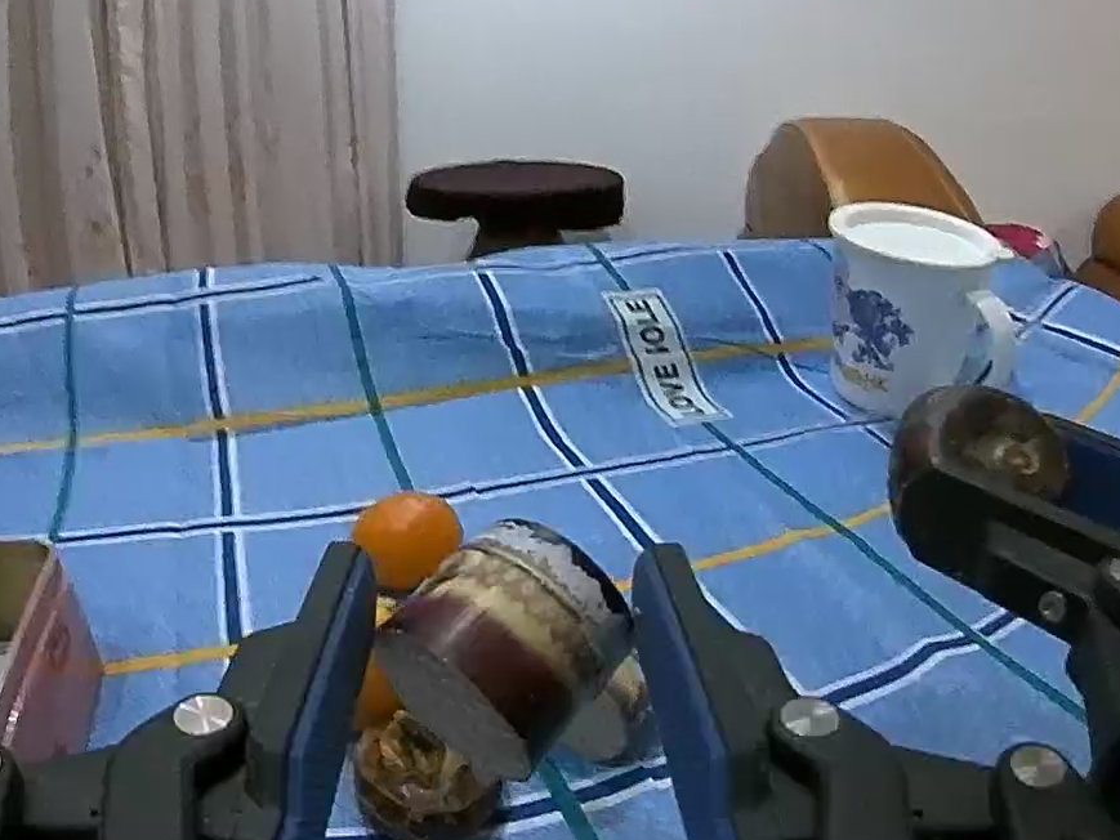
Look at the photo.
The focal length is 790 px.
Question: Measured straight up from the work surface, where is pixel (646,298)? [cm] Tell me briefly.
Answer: It's 3.9 centimetres up.

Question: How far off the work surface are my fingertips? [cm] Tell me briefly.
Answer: The drop is 9.4 centimetres.

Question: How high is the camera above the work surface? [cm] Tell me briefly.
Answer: The camera is at 17.6 centimetres.

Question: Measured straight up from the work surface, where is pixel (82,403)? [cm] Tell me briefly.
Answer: It's 2.0 centimetres up.

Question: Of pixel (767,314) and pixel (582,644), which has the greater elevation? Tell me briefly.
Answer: It's pixel (582,644).

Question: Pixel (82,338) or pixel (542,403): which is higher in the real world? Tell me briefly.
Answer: Pixel (82,338) is higher.

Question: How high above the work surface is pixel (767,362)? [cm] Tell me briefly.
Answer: It's 0.0 centimetres up.

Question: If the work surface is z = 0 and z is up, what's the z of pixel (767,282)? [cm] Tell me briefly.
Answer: Its height is 4.0 centimetres.

